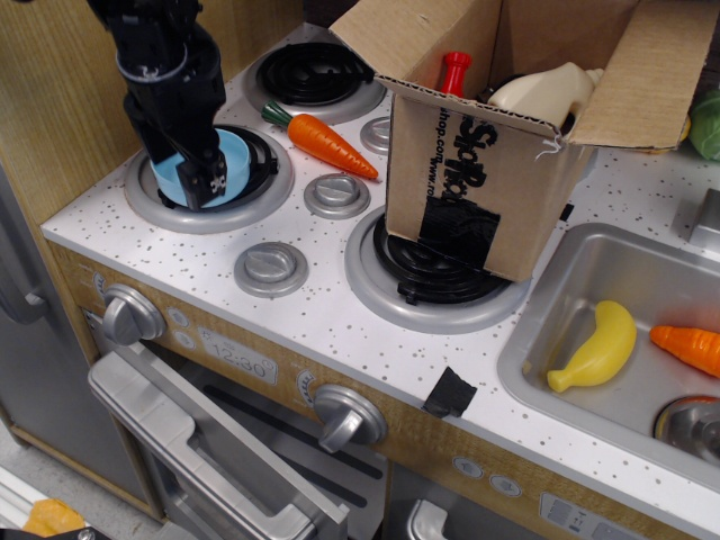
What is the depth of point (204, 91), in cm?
41.5
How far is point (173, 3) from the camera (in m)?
0.349
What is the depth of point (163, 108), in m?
0.403
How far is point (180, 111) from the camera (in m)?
0.414
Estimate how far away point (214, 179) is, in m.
0.425
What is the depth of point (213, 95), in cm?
42.3
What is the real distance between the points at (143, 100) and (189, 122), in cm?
2.9
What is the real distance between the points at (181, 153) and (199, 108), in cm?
3.4
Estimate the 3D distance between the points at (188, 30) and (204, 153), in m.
0.071
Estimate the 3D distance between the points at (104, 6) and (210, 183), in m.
0.115
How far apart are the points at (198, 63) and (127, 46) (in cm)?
4.2
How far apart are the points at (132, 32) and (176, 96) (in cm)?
5.0
